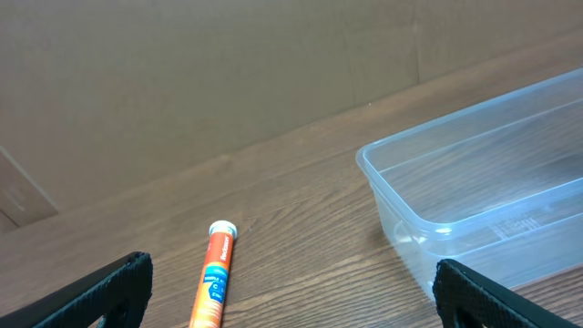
[request] ok so point [15, 46] and point [553, 102], which one is further away from the camera in this shot
Answer in a sentence.
[reply] Out of point [15, 46] and point [553, 102], the one further from the camera is point [15, 46].
[request] Let me know the depth of point [468, 35]. Answer in a sentence.
[reply] The camera is separated from point [468, 35] by 61.0 centimetres.
[request] Estimate the distance from the camera to point [468, 312]. Answer in a sentence.
[reply] Measured from the camera, point [468, 312] is 7.8 centimetres away.
[request] How far off is point [468, 35] from point [515, 86]? Answer in a sentence.
[reply] The segment joining point [515, 86] and point [468, 35] has a length of 16.8 centimetres.
[request] For this image, determine the depth of point [493, 206]. Answer in a sentence.
[reply] From the viewpoint of this photo, point [493, 206] is 30.4 centimetres away.
